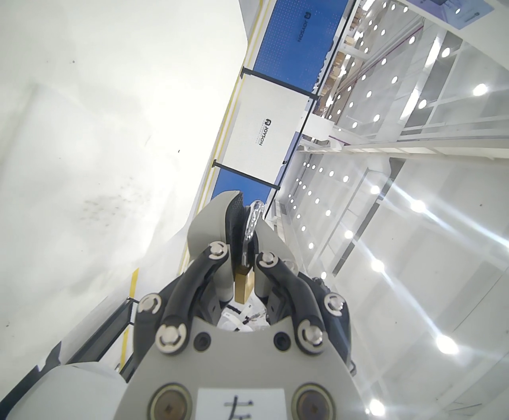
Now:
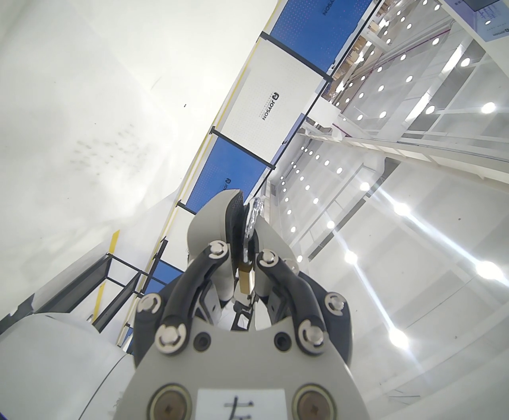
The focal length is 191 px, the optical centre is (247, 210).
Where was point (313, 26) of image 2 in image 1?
[291, 54]
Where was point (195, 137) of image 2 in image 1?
[194, 175]
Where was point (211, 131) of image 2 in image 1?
[213, 164]
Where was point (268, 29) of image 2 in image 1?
[250, 65]
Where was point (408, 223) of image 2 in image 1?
[429, 220]
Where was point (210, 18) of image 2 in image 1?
[187, 76]
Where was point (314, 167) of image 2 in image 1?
[320, 180]
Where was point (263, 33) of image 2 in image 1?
[246, 69]
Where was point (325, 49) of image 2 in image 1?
[306, 71]
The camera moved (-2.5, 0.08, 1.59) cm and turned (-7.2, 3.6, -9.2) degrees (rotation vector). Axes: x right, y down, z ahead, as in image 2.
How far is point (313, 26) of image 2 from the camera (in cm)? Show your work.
In image 1: (291, 54)
Lens distortion: too large to triangulate
Estimated depth ≈ 229.4 cm
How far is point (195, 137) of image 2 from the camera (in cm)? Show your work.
In image 1: (194, 175)
Lens distortion: small
With the camera's turn undone = (194, 175) rotated by (7.2, -3.6, 9.2) degrees = (187, 139)
Shift in x = 187 − 195 = -8 px, too small to triangulate
Estimated depth ≈ 51.8 cm
